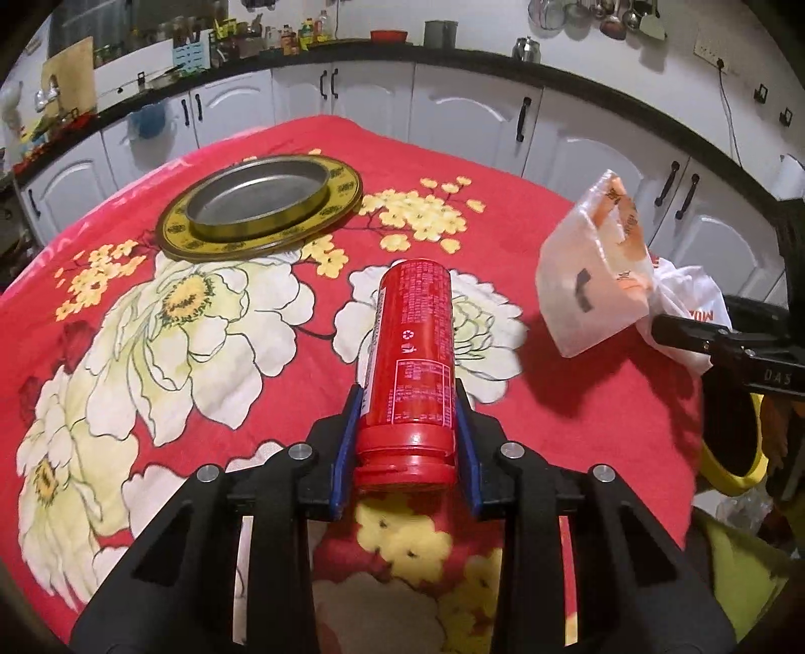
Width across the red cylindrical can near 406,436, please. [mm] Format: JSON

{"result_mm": 30}

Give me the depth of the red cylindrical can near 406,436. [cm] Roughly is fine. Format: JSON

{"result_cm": 9}

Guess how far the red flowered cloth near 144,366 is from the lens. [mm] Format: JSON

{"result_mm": 123}

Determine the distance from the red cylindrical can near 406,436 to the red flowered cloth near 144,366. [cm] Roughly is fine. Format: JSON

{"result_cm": 15}

